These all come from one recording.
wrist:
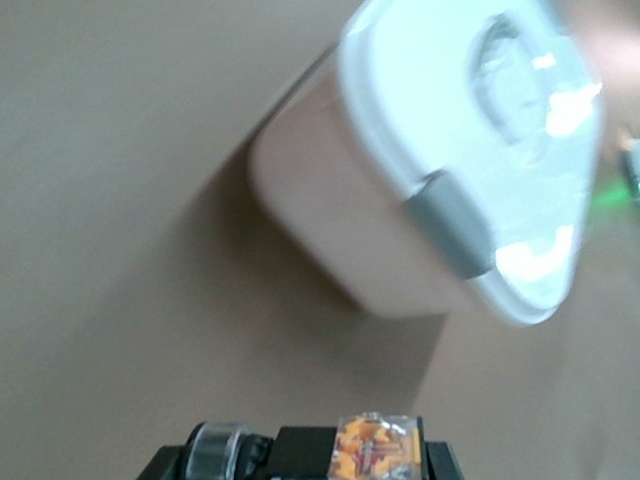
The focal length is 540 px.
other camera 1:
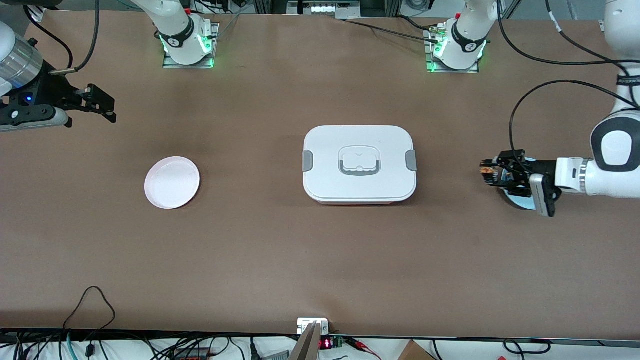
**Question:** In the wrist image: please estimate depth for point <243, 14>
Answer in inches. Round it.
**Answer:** 18 inches.

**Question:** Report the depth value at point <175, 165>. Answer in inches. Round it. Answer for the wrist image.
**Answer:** 15 inches.

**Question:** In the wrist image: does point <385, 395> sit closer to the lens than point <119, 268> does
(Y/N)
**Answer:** N.

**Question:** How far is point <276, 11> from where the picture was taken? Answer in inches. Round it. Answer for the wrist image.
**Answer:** 19 inches.

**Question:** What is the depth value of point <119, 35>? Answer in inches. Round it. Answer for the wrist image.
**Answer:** 15 inches.

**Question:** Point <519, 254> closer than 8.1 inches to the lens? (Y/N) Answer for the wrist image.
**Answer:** N.

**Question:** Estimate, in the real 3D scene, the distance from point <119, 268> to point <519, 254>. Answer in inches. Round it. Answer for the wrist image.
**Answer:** 10 inches.

